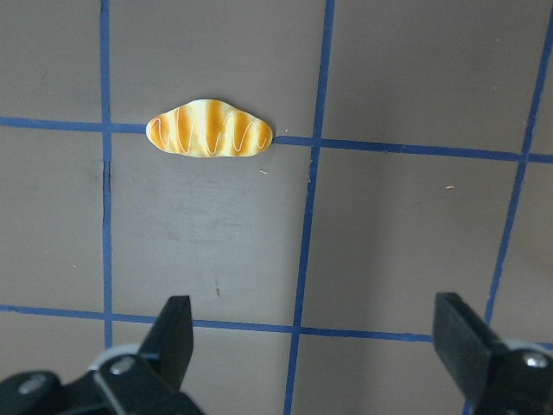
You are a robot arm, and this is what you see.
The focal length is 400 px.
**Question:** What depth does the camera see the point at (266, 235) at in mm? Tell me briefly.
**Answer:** About 491 millimetres.

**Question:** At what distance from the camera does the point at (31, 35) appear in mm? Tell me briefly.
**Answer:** About 441 millimetres.

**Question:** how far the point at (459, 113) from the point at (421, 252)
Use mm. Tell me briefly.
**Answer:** Around 168 millimetres.

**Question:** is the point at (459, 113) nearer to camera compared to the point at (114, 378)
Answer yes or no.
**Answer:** No.

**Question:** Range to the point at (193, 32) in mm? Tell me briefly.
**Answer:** I'd say 439 millimetres.

